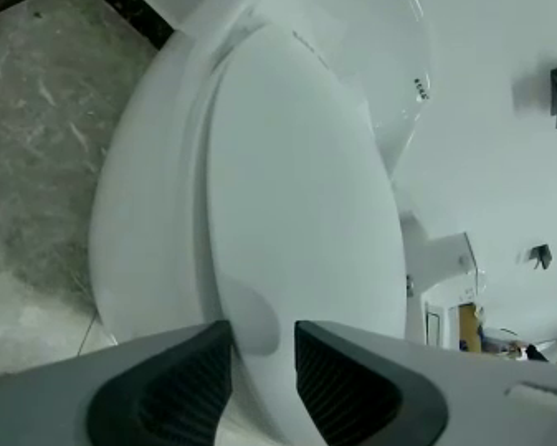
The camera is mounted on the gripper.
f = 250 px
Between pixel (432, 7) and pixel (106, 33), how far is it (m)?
0.869 meters.
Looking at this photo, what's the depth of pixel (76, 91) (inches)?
16.9 inches.
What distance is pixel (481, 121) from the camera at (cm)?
65.5 centimeters.
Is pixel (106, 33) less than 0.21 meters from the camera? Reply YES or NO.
NO.
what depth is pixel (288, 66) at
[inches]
8.4 inches.
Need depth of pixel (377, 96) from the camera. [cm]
40.3 centimeters.
